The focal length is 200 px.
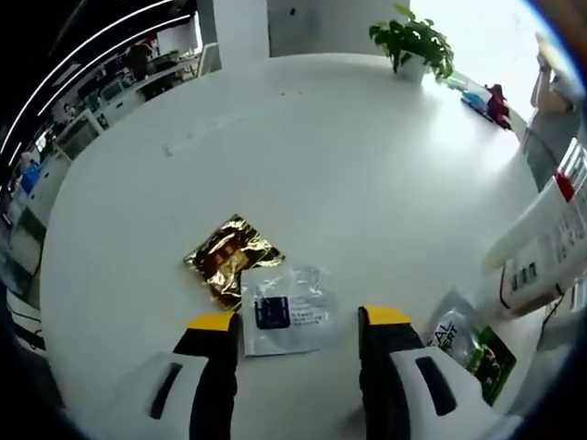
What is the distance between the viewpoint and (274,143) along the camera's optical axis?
228 millimetres

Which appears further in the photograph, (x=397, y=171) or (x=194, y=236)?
(x=397, y=171)

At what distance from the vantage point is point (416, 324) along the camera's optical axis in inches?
4.21

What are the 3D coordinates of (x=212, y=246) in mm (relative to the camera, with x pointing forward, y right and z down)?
(151, -67, 22)

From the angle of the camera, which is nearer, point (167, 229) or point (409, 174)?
point (167, 229)

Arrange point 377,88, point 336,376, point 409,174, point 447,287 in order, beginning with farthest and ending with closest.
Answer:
point 377,88 → point 409,174 → point 447,287 → point 336,376

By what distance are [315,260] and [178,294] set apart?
11.3cm

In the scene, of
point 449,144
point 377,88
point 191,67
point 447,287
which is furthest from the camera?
point 191,67

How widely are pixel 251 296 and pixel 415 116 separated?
407mm

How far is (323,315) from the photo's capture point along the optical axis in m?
0.119

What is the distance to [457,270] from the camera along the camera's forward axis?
0.412 feet

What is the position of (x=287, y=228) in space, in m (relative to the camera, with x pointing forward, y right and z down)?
(0.159, -0.005, 0.007)

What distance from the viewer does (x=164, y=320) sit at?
0.116 meters

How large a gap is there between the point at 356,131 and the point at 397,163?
0.252ft

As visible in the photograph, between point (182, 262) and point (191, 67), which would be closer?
point (182, 262)

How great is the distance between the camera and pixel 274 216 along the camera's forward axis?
6.55 inches

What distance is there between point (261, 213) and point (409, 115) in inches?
13.74

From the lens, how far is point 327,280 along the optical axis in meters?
0.133

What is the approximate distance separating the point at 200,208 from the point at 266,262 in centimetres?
9.0

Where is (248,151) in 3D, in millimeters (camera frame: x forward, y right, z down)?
(222, -55, -83)

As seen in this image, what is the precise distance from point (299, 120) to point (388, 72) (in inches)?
26.18

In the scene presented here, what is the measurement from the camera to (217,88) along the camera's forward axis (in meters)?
0.412

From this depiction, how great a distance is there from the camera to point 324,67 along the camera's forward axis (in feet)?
1.699
